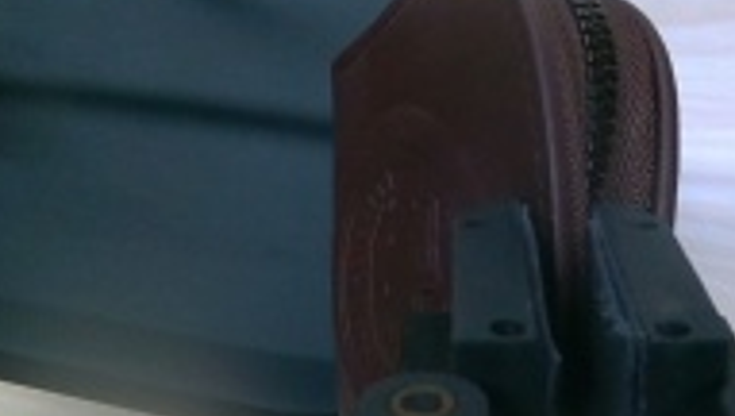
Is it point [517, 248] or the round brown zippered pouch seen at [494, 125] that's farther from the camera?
It would be the round brown zippered pouch seen at [494, 125].

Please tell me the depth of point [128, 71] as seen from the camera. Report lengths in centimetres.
Estimated at 29.1 cm.

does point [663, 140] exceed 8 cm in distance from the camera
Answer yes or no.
Yes.

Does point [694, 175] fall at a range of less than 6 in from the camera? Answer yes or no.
No.

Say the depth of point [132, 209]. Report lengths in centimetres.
Somewhere near 28.8 cm.

